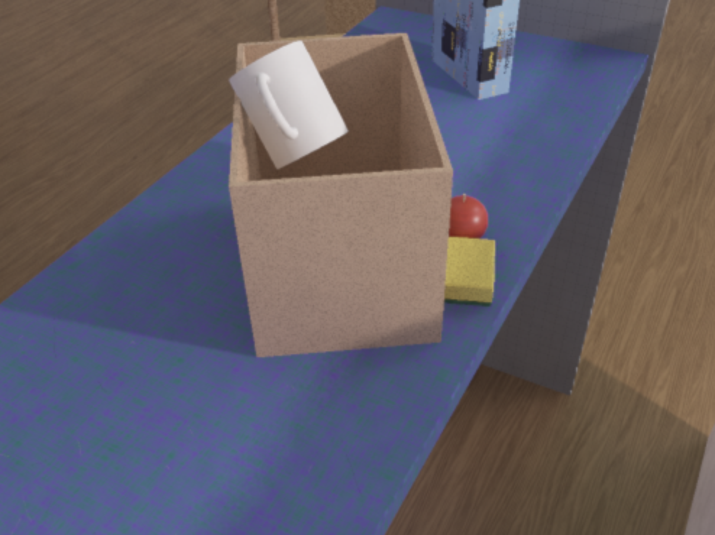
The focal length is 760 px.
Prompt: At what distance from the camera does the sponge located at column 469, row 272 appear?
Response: approximately 870 millimeters

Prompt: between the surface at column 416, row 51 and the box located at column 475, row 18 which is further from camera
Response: the surface at column 416, row 51

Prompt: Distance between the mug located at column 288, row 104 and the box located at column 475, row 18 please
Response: approximately 525 millimeters

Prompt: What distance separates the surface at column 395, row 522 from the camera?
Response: approximately 1671 millimeters

